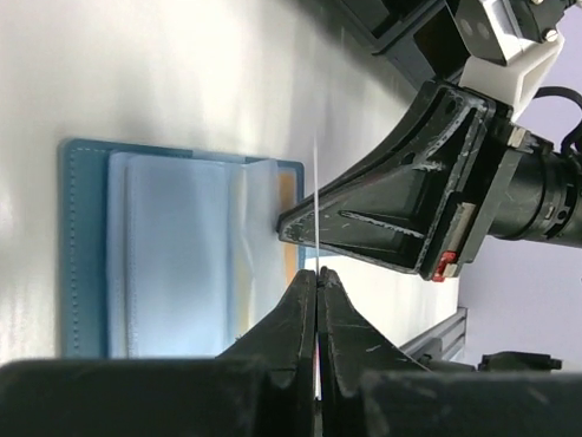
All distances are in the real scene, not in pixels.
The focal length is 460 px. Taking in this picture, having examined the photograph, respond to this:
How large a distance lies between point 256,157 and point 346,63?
13.2cm

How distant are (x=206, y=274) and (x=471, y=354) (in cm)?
71.9

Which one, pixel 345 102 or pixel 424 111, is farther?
pixel 345 102

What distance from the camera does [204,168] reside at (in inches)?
8.25

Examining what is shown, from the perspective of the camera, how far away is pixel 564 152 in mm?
251

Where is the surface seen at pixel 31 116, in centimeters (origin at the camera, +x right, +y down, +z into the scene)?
(-8.1, -3.2, 14.7)

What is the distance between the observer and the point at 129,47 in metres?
0.176

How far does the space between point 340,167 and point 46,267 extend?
0.223 metres

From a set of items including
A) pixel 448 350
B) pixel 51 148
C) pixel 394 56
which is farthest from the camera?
pixel 448 350

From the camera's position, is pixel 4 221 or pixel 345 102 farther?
pixel 345 102

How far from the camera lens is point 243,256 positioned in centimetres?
23.2

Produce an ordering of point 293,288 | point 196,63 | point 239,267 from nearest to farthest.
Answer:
point 293,288, point 196,63, point 239,267

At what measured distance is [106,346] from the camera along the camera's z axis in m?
0.171

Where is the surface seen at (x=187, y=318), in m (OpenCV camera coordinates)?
(-0.044, 0.043, 0.200)

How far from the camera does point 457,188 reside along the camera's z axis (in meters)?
0.230

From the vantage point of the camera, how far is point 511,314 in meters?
0.763

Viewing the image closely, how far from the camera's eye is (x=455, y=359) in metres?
0.734

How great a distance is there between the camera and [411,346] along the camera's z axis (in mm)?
528

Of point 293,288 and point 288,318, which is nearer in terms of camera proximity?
point 288,318

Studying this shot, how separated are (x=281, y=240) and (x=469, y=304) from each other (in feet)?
2.133

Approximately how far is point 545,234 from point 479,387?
25.2 centimetres

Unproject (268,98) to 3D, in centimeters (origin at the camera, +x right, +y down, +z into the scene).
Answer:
(-1.2, -6.6, 25.5)

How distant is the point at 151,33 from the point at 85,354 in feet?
0.406
